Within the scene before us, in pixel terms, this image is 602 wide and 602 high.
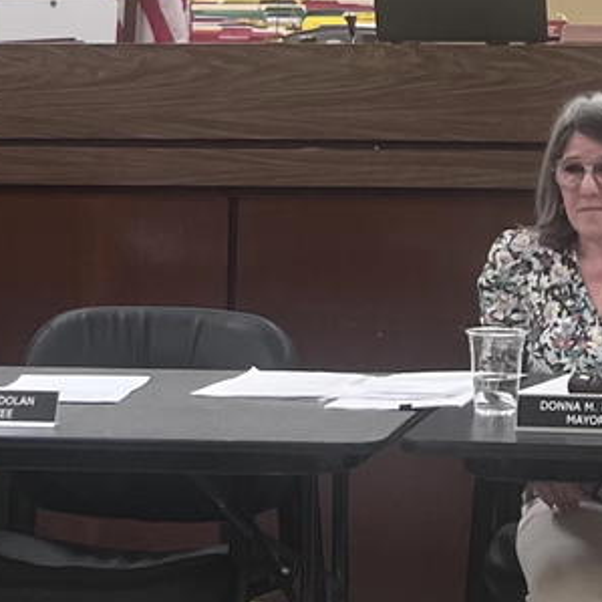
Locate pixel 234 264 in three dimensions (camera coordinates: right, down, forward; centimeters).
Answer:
(-14, -8, 364)

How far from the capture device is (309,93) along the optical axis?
3.56 metres

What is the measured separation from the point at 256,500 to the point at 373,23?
146cm

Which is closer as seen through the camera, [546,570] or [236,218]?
[546,570]

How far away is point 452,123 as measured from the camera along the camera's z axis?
351 cm

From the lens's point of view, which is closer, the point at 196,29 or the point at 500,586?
the point at 500,586

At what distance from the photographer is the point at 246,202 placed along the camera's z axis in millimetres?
3627

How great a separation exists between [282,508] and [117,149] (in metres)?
1.15

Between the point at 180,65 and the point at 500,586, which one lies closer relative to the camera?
the point at 500,586

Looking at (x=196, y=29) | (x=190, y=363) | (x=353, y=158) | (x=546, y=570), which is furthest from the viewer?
(x=196, y=29)

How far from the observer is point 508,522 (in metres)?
2.88

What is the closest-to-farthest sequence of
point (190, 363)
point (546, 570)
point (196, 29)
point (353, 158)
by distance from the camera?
point (546, 570) < point (190, 363) < point (353, 158) < point (196, 29)

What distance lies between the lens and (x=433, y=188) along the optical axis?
3532 mm

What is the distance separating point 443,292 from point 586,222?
0.76m

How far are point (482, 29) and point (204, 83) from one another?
1.91 ft

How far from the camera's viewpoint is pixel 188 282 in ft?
12.0

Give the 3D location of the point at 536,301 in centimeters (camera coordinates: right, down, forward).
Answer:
(38, 0, 283)

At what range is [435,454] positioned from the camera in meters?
2.04

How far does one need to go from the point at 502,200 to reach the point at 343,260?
35 cm

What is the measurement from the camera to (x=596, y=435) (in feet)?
6.85

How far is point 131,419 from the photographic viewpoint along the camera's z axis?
2.26m

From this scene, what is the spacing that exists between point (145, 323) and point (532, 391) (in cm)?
94

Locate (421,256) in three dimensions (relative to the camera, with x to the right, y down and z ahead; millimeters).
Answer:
(247, -91, 3554)
